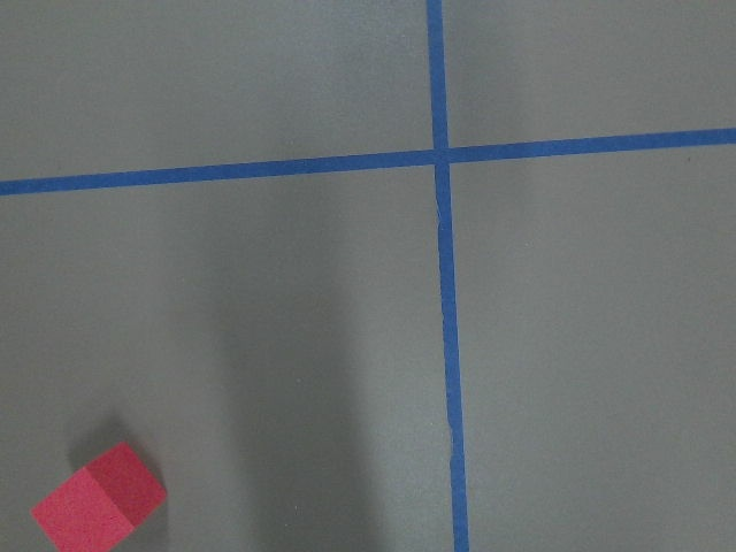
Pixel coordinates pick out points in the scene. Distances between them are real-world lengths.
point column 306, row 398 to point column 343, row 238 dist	11.5 cm
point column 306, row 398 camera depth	37.3 cm
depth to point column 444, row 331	36.5 cm
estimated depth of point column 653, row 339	35.7 cm
